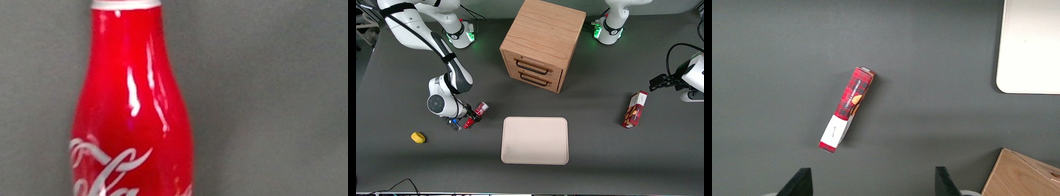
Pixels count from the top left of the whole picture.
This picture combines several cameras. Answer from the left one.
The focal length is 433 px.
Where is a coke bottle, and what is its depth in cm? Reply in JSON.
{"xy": [128, 120], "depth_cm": 15.0}
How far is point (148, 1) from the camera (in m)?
0.15
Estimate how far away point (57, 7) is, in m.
0.19
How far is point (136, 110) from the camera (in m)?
0.15
